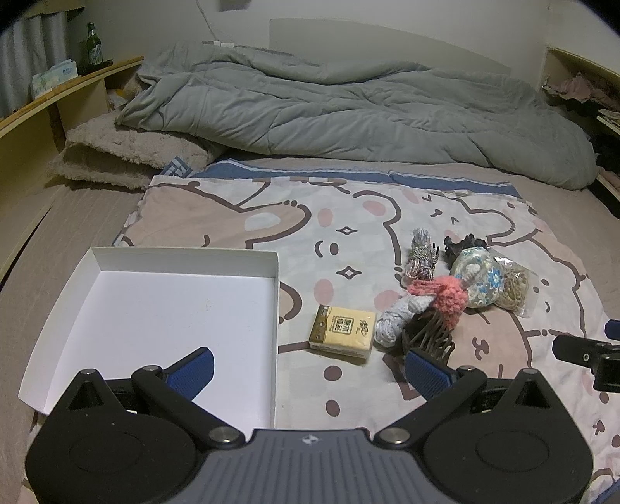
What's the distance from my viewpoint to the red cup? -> Can't see any red cup.
Estimate the real-world distance between the spot at pixel [221, 400] and the empty white box located at [162, 310]. -> 6.3 inches.
Camera-to-pink crochet toy range? -> 11.8 inches.
What's the distance from my viewpoint to the spot at pixel [503, 306]? -> 15.6 inches.
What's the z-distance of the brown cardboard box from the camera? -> Not visible.
Locate a yellow tissue pack and estimate the distance from the camera (inches). -> [343, 330], 13.3 inches
